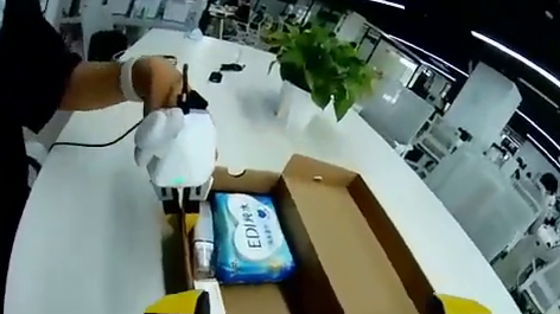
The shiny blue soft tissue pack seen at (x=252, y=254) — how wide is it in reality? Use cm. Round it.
Somewhere near 9 cm.

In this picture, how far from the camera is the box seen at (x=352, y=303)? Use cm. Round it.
About 27 cm from the camera.

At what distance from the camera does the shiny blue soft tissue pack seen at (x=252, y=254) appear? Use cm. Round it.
29 cm or so.

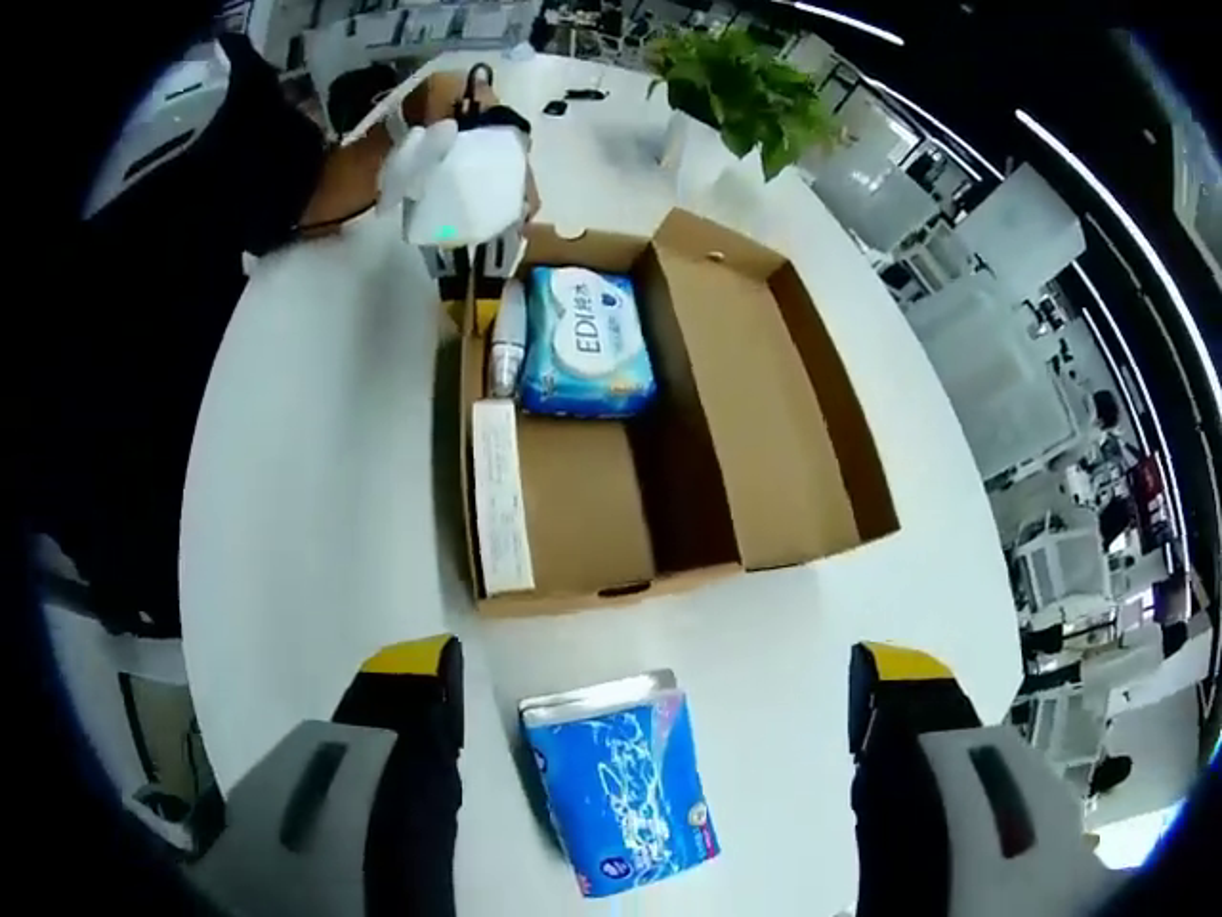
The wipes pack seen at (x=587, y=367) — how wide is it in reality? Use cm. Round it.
Somewhere near 9 cm.

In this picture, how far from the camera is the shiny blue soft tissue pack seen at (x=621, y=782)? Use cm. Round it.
About 18 cm from the camera.

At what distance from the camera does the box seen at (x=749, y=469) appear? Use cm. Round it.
27 cm or so.

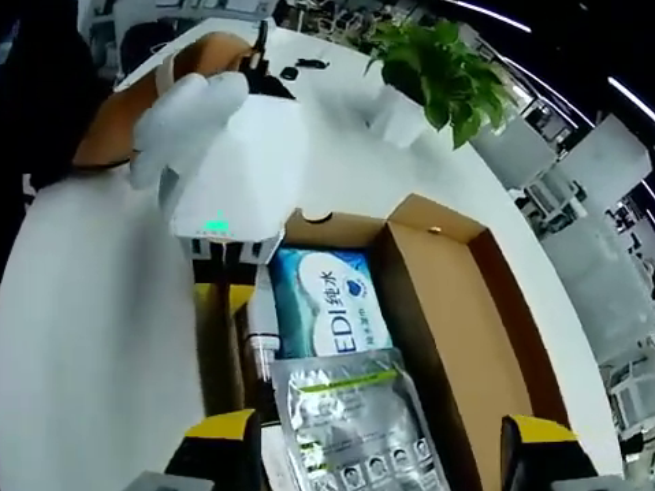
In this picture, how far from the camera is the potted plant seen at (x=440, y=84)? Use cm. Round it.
About 46 cm from the camera.

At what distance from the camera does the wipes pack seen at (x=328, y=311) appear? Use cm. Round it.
23 cm or so.

